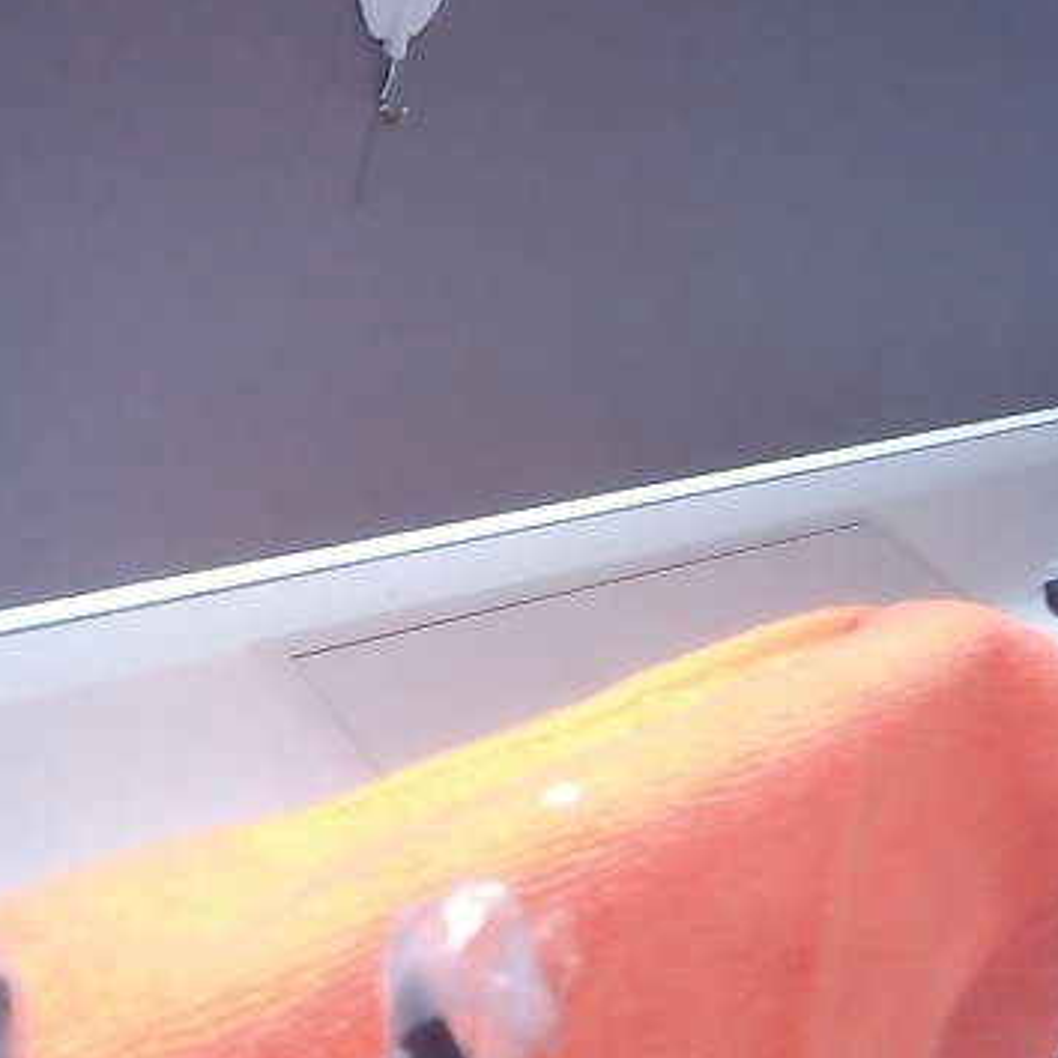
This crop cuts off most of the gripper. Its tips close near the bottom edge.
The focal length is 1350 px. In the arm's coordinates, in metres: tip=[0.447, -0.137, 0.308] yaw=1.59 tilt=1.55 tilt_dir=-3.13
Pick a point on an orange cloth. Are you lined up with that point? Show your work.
Orange cloth: at (697, 883)
Where the gripper would land, going straight down: below the image
Gap right in the image ≈ 0.074 m
Gap up in the image ≈ 0.083 m
Image right, in the arm's axes = (cos(yaw), sin(yaw)) = (cos(1.59), sin(1.59)) = (-0.019, 1.000)
Image up, in the arm's axes = (-sin(yaw), cos(yaw)) = (-1.000, -0.019)
Move = gap right · image right + gap up · image up = 0.074 · (-0.019, 1.000) + 0.083 · (-1.000, -0.019) = (-0.084, 0.072) m
Goal = tip + move = (0.447, -0.137) + (-0.084, 0.072) = (0.363, -0.065) m
Length of the move = √((-0.084)² + 0.072²) = 0.111 m
Lined up (within 0.02 m)? 0.111 ≥ 0.02, so no
